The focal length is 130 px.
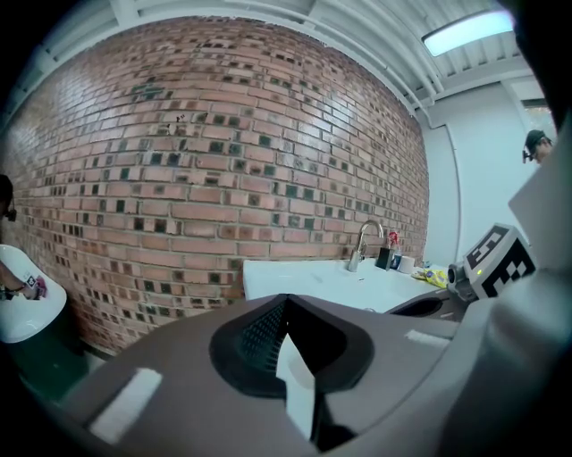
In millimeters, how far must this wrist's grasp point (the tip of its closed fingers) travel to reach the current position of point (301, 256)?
472

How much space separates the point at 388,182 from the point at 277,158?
763 mm

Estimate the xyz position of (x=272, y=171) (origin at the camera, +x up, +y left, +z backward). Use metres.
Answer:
(0.216, 0.052, -0.492)

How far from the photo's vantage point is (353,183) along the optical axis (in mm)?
637

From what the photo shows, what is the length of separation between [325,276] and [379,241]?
501 millimetres

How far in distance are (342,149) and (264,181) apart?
44.4cm

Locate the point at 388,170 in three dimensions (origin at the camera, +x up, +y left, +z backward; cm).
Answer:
(39.5, -69.6, -74.5)

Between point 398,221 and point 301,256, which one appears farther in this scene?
point 398,221

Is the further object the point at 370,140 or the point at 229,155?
the point at 370,140

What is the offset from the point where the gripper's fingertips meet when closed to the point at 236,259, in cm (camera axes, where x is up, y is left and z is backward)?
(-6.4, 19.2, -36.9)

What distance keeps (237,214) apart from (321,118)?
608 mm

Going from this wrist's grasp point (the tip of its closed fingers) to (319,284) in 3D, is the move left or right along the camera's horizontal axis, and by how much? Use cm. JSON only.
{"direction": "right", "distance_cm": 11.7}

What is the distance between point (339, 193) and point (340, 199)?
0.100 ft

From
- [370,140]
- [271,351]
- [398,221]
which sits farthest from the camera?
[398,221]

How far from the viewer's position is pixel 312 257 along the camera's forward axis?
591mm

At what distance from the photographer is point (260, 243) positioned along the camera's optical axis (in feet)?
1.658

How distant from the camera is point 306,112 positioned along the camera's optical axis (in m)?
0.514

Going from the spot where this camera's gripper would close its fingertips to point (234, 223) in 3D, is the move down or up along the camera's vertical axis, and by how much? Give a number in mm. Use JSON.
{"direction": "up", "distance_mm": 69}

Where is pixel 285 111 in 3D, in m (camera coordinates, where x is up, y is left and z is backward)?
(0.515, 0.001, -0.482)

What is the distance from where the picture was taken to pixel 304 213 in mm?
556

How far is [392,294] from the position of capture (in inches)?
16.98

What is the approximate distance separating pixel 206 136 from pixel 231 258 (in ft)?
1.529

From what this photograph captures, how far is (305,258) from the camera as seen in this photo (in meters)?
0.579

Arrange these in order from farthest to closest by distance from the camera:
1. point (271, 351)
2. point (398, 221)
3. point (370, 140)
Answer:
point (398, 221), point (370, 140), point (271, 351)

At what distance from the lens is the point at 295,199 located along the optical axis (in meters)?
0.536

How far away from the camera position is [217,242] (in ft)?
1.478

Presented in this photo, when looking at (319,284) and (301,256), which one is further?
(301,256)
